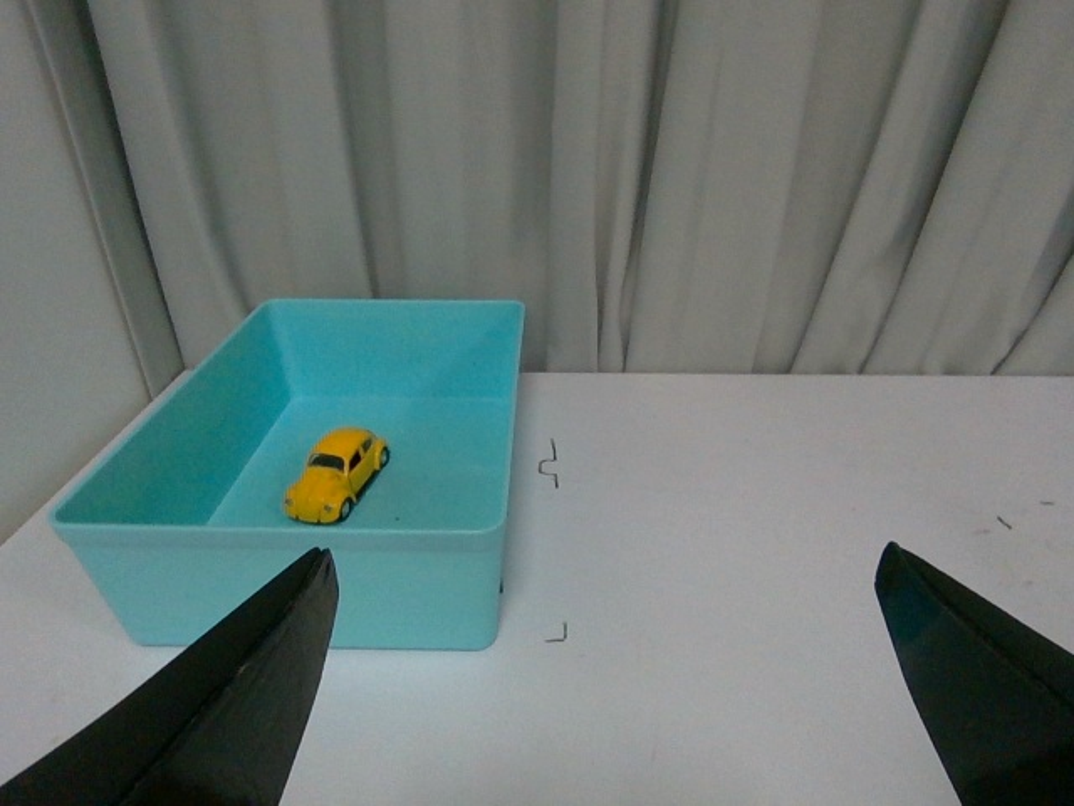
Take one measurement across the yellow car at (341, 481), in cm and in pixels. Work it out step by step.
Physical size ≈ 4.5 cm
Edges: (309, 459), (360, 495)
Size in the image = √((360 - 309)² + (495 - 459)²) = 62 px
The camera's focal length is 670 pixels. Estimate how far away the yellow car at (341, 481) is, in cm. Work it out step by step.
Depth = focal length · physical size / size in the image = 670 · 4.5 / 62 = 48.6 cm
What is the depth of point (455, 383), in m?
0.616
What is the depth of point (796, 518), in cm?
51.3
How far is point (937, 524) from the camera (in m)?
0.505
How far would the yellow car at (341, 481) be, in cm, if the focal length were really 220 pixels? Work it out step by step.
Depth = focal length · physical size / size in the image = 220 · 4.5 / 62 = 16.0 cm
